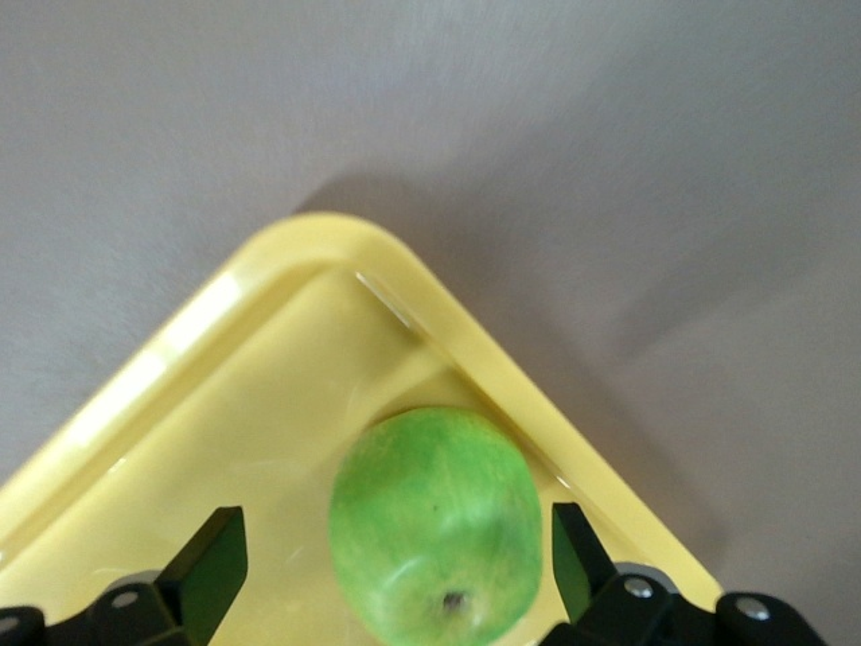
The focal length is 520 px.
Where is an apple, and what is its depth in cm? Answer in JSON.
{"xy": [435, 510], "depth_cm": 15.9}
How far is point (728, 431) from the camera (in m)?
0.227
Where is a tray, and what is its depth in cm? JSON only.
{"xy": [324, 333], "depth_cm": 19.9}
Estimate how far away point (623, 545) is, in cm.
22.3
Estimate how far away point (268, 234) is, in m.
0.156
